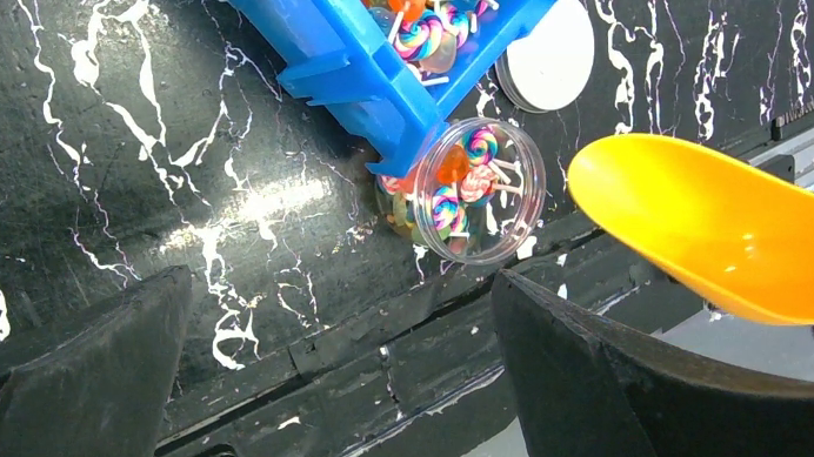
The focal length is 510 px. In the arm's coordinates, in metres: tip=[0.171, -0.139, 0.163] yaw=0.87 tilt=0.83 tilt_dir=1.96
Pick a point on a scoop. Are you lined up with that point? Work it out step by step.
Scoop: at (749, 237)
Where the gripper would land, going straight down: (221, 211)
Offset right in the picture ≈ 0.191 m
Offset up in the picture ≈ -0.002 m
Picture right, in the arm's axes = (cos(yaw), sin(yaw)) = (cos(0.87), sin(0.87)) = (0.645, 0.764)
Picture up, in the arm's axes = (-sin(yaw), cos(yaw)) = (-0.764, 0.645)
Move = offset right × picture right + offset up × picture up = 0.191 × (0.645, 0.764) + (-0.002) × (-0.764, 0.645) = (0.125, 0.145) m
Goal = tip + move = (0.171, -0.139) + (0.125, 0.145) = (0.296, 0.006) m
Distance to move = √(0.125² + 0.145²) = 0.191 m
Lined up (within 0.02 m)? 0.191 ≥ 0.02, so no
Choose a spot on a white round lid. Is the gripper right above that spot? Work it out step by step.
White round lid: at (548, 58)
Where the gripper would land, going straight down: (221, 211)
Offset right in the picture ≈ 0.225 m
Offset up in the picture ≈ 0.094 m
Picture right, in the arm's axes = (cos(yaw), sin(yaw)) = (cos(0.87), sin(0.87)) = (0.645, 0.764)
Picture up, in the arm's axes = (-sin(yaw), cos(yaw)) = (-0.764, 0.645)
Move = offset right × picture right + offset up × picture up = 0.225 × (0.645, 0.764) + 0.094 × (-0.764, 0.645) = (0.073, 0.233) m
Goal = tip + move = (0.171, -0.139) + (0.073, 0.233) = (0.244, 0.094) m
Distance to move = √(0.073² + 0.233²) = 0.244 m
Lined up (within 0.02 m)? 0.244 ≥ 0.02, so no
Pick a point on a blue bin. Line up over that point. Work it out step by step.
Blue bin: at (326, 69)
Where the gripper would land, going straight down: (221, 211)
Offset right in the picture ≈ 0.026 m
Offset up in the picture ≈ 0.068 m
Picture right, in the arm's axes = (cos(yaw), sin(yaw)) = (cos(0.87), sin(0.87)) = (0.645, 0.764)
Picture up, in the arm's axes = (-sin(yaw), cos(yaw)) = (-0.764, 0.645)
Move = offset right × picture right + offset up × picture up = 0.026 × (0.645, 0.764) + 0.068 × (-0.764, 0.645) = (-0.035, 0.064) m
Goal = tip + move = (0.171, -0.139) + (-0.035, 0.064) = (0.136, -0.075) m
Distance to move = √((-0.035)² + 0.064²) = 0.073 m
Already lined up (within 0.02 m)? 0.073 ≥ 0.02, so no
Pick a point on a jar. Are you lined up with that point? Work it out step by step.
Jar: at (465, 207)
Where the gripper would land, going straight down: (221, 211)
Offset right in the picture ≈ 0.152 m
Offset up in the picture ≈ -0.005 m
Picture right, in the arm's axes = (cos(yaw), sin(yaw)) = (cos(0.87), sin(0.87)) = (0.645, 0.764)
Picture up, in the arm's axes = (-sin(yaw), cos(yaw)) = (-0.764, 0.645)
Move = offset right × picture right + offset up × picture up = 0.152 × (0.645, 0.764) + (-0.005) × (-0.764, 0.645) = (0.102, 0.113) m
Goal = tip + move = (0.171, -0.139) + (0.102, 0.113) = (0.273, -0.026) m
Distance to move = √(0.102² + 0.113²) = 0.152 m
Lined up (within 0.02 m)? 0.152 ≥ 0.02, so no
